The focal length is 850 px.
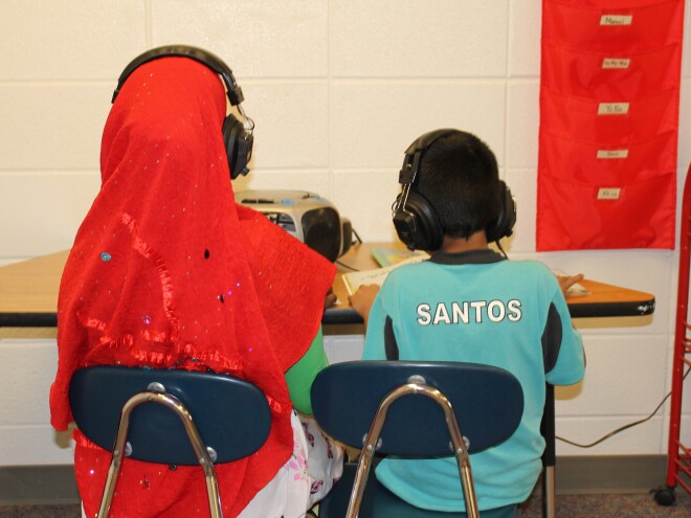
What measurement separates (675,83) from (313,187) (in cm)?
102

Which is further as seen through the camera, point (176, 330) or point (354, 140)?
point (354, 140)

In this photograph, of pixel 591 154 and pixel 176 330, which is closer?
pixel 176 330

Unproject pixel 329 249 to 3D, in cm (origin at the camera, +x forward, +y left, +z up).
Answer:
(188, 4, 2)

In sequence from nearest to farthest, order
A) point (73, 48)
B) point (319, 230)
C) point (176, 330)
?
1. point (176, 330)
2. point (319, 230)
3. point (73, 48)

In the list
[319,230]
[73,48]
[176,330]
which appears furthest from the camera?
[73,48]

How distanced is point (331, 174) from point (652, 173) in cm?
88

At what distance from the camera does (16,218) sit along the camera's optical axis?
2.32m

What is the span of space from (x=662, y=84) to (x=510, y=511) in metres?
1.37

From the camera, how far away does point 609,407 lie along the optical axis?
2.54m

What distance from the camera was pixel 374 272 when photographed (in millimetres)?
1705

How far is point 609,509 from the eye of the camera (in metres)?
2.43

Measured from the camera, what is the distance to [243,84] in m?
2.29

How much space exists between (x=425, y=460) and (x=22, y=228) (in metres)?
1.44

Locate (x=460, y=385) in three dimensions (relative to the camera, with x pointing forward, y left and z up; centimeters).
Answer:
(122, -16, -18)

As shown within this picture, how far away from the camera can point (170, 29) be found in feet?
7.39

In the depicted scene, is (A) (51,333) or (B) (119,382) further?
(A) (51,333)

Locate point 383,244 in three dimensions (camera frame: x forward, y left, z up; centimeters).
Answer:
(229, -10, 4)

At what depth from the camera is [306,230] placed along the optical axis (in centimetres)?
180

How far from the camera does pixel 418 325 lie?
53.5 inches

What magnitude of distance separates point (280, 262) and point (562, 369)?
53 cm

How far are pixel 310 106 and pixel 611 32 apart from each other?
0.82 metres

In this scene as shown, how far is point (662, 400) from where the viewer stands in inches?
100
